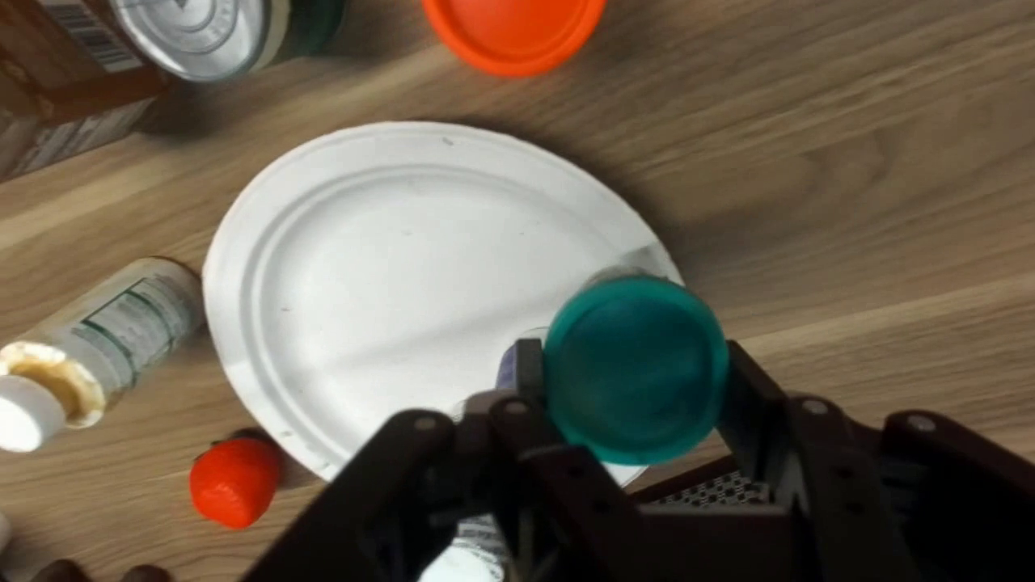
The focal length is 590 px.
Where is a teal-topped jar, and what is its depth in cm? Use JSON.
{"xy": [640, 360], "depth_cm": 16.0}
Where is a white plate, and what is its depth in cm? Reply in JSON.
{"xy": [388, 267], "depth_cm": 26.6}
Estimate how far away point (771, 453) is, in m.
0.13
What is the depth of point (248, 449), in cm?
31.4
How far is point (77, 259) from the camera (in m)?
0.29
